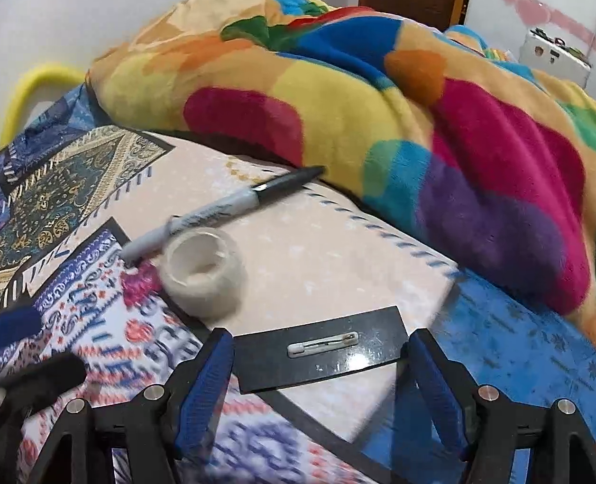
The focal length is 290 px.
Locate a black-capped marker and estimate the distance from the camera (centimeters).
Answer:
[223,213], 15.8 centimeters

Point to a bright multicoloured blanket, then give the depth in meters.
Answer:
(422, 113), 0.199 meters

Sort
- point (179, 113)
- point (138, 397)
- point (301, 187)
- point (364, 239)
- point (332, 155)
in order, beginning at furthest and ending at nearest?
point (179, 113) → point (332, 155) → point (301, 187) → point (364, 239) → point (138, 397)

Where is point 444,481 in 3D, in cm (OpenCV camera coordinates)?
(5.8, 9.6, 7.6)

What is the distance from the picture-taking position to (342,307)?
12.9 centimetres

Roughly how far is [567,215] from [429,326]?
14.2 cm

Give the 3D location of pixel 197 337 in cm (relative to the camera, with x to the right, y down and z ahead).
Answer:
(-4.6, 4.2, 12.2)

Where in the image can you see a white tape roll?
[201, 269]

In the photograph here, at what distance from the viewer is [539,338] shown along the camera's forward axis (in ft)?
0.361

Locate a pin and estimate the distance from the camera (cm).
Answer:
(322, 350), 11.5 cm

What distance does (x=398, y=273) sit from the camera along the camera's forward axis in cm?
13.8

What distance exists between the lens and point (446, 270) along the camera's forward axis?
0.453 feet

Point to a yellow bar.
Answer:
(17, 97)

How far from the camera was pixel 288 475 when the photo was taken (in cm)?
8.5

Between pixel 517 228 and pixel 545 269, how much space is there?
34 millimetres

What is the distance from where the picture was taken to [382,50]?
0.226m

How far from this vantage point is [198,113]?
25.2 centimetres

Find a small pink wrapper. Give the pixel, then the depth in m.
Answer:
[140, 281], 0.140 m

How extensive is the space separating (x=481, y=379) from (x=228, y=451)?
11.4cm

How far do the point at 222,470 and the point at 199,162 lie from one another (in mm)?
190

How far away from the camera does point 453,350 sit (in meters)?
0.113

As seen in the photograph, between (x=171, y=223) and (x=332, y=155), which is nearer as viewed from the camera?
(x=171, y=223)

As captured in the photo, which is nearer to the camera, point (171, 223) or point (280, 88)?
point (171, 223)
